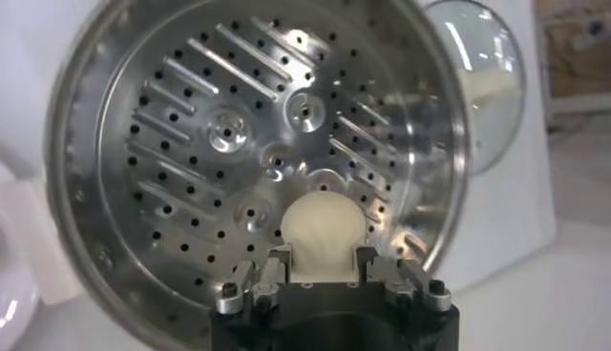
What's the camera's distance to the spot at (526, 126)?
59.6 centimeters
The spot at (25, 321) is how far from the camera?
35.0 centimeters
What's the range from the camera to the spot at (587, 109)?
116.0 centimeters
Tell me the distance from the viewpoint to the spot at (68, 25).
34.9 centimeters
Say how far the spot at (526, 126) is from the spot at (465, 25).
23.0 centimeters
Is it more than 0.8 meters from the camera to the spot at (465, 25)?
No
